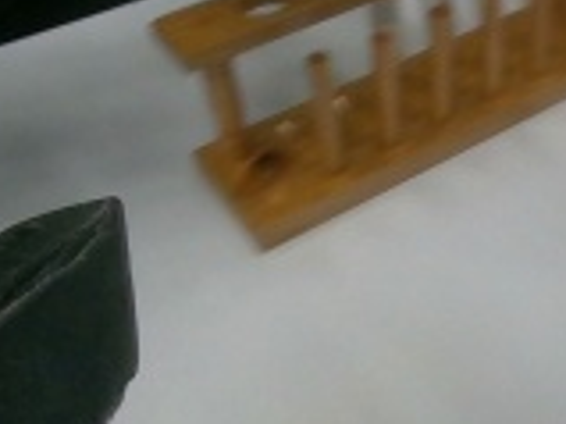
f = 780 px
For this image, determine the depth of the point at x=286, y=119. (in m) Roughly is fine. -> 0.38
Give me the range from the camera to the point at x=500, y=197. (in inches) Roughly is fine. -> 13
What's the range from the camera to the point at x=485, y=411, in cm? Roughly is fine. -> 26
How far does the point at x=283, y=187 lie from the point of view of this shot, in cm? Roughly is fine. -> 35
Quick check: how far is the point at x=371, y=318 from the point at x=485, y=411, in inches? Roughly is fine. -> 2
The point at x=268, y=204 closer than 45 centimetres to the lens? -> Yes
